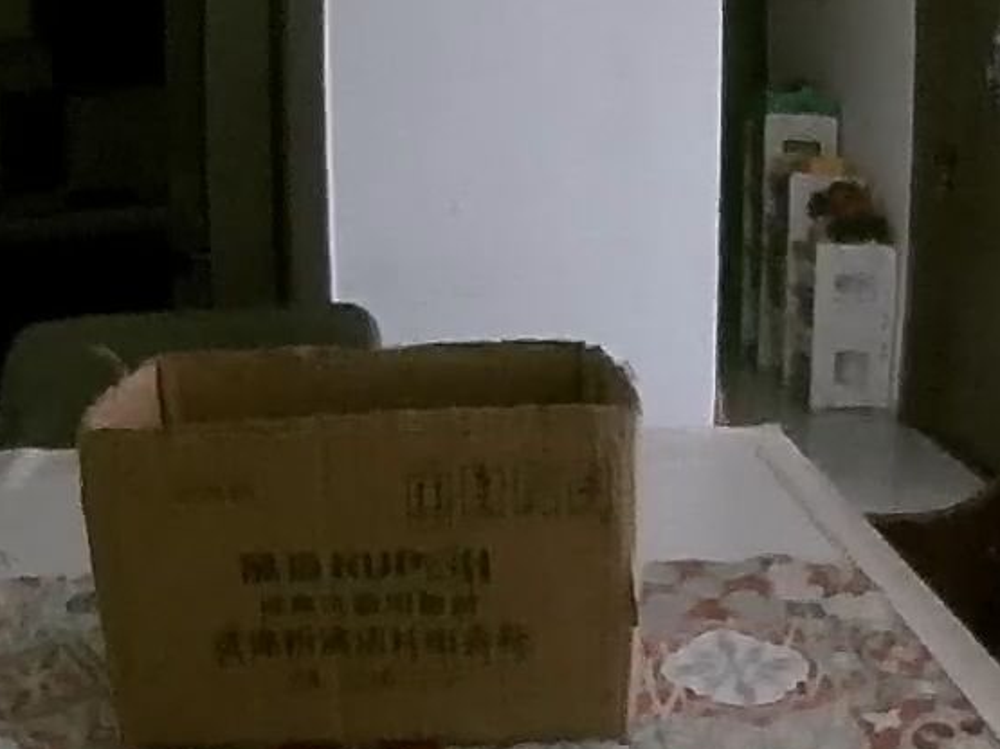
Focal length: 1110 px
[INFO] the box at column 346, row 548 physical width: 0.23 metres
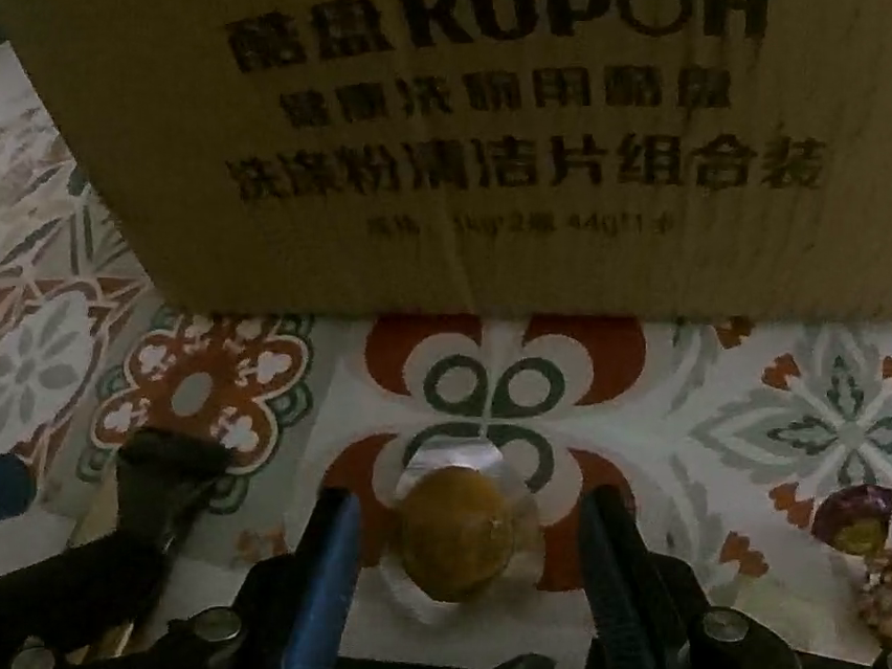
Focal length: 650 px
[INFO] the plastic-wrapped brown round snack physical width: 0.03 metres
